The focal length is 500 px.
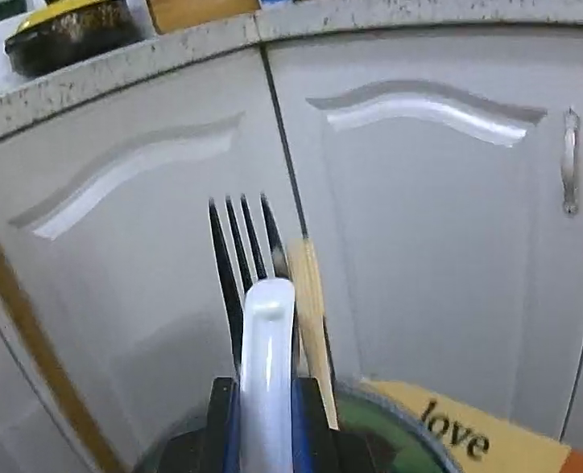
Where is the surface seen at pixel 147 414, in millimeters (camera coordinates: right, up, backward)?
(-200, -250, -646)

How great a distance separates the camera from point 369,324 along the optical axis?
79.8 cm

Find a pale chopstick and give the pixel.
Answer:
[312, 318]

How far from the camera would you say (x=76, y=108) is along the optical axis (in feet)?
1.625

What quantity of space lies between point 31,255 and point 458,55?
504mm

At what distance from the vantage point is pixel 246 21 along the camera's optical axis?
608 millimetres

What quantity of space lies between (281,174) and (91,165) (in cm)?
30.2

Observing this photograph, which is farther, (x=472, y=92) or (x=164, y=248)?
(x=164, y=248)

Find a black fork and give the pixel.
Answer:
(244, 253)

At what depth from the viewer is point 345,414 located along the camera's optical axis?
0.478 ft

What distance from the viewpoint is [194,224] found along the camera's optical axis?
64.5 cm

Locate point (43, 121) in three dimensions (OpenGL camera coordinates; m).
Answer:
(-0.260, 0.126, -0.471)

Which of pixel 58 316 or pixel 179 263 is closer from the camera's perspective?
pixel 58 316

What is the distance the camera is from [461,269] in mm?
608

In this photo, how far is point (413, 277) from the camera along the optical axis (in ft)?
2.215

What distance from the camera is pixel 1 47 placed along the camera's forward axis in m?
0.865

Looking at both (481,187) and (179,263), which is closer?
(481,187)

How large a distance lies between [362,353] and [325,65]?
49.4 cm

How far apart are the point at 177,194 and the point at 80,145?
0.148 meters
